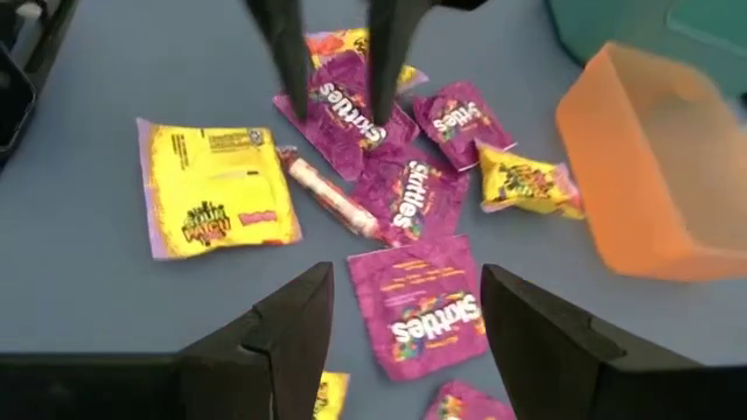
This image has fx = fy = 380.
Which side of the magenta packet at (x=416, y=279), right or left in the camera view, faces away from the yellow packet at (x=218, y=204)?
Right.
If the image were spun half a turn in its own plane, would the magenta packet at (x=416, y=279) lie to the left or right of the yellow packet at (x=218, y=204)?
Left.
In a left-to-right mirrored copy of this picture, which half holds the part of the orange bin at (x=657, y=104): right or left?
Left.
